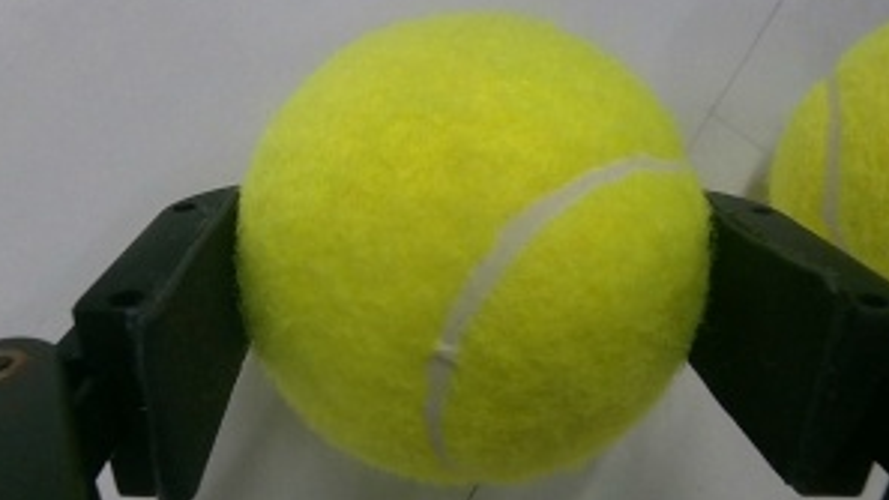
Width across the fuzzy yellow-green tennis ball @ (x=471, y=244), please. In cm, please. Roughly 6.4 cm
